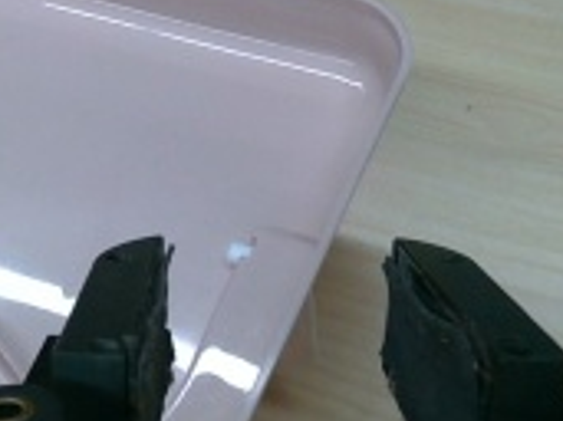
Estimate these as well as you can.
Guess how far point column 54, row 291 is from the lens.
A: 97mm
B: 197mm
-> B
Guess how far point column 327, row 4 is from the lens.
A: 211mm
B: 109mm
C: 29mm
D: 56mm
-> A
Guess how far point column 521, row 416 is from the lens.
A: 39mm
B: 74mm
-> B
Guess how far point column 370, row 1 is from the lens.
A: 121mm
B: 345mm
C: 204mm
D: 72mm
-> C
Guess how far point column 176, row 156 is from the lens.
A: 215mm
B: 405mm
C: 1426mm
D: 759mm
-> A
